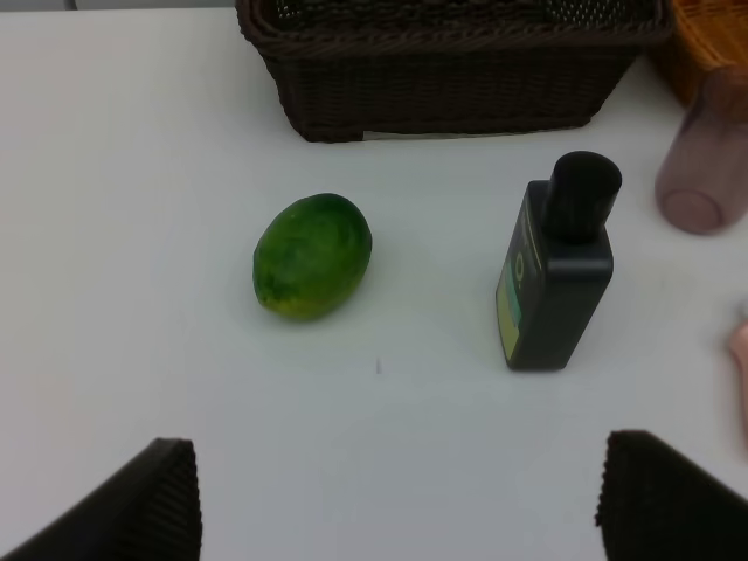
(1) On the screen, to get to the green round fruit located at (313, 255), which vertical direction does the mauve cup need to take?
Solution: Down.
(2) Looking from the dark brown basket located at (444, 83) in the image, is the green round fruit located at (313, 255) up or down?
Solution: Down.
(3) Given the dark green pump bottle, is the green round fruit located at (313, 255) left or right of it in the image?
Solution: Left.
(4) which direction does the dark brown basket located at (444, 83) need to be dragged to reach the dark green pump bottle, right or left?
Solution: Right.
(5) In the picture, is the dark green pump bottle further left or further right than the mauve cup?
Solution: Left.
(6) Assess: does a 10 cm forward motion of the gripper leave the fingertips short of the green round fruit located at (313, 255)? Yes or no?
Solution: Yes.
